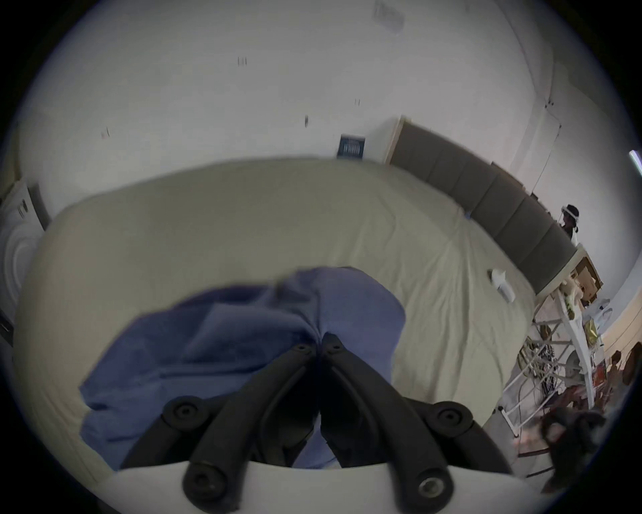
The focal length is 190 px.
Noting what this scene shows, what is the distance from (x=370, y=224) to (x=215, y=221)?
1.271ft

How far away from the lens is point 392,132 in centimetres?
97.5

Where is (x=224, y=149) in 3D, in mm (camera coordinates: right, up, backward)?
(-445, 495, -705)

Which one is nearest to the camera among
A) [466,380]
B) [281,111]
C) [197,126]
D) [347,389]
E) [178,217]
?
[347,389]

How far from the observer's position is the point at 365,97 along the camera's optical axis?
75.9 cm

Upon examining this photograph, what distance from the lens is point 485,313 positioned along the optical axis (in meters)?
0.358

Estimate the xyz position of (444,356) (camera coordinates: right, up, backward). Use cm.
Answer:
(22.6, -18.0, -26.9)

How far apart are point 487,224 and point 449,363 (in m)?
0.700

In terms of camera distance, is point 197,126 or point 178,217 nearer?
point 178,217

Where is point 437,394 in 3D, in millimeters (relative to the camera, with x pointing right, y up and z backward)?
(190, -222, -218)

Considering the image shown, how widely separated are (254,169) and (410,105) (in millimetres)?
1055

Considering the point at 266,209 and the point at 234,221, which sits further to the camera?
the point at 266,209

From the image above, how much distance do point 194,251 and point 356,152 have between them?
1.036 m

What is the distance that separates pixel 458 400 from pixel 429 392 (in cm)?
7.6

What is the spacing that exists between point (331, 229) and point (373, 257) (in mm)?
118

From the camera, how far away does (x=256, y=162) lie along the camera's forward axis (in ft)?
2.171

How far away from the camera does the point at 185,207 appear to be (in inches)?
15.46

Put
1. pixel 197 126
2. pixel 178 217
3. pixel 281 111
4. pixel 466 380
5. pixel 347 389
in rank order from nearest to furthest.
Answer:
pixel 347 389 < pixel 466 380 < pixel 178 217 < pixel 197 126 < pixel 281 111

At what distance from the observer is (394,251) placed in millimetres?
436

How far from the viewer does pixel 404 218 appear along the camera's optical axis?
0.561 metres

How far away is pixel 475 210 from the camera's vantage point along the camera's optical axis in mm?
658

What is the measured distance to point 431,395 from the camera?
8.52 inches

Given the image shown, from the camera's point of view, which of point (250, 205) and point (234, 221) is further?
point (250, 205)
